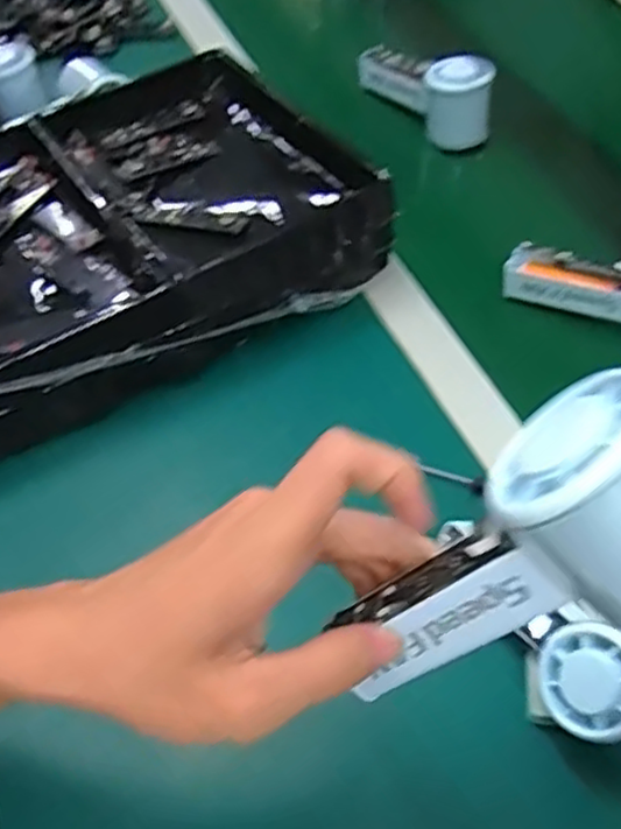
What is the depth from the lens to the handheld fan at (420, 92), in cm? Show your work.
Opposite edges: (357, 73), (497, 73)
True size across the line of sight ≈ 12.8 cm
Apparent size = 497 - 357 = 140 px
Focal length ≈ 790 px
Distance = focal length · true size / apparent size = 790 · 12.8 / 140 = 72.2 cm
